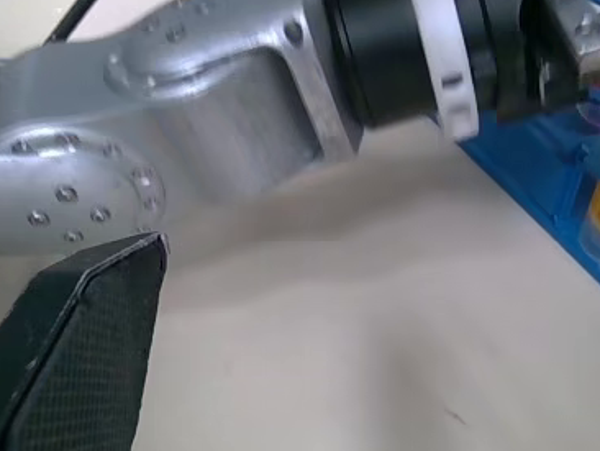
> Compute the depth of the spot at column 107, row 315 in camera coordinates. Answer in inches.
Around 3 inches.
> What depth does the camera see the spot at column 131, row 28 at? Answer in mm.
About 175 millimetres from the camera.
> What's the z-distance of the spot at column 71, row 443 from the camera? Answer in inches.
The spot at column 71, row 443 sits about 3 inches away.
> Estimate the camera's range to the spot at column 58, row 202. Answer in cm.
17 centimetres or so.
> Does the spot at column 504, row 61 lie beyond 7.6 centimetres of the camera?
yes
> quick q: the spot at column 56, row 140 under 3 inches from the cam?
no
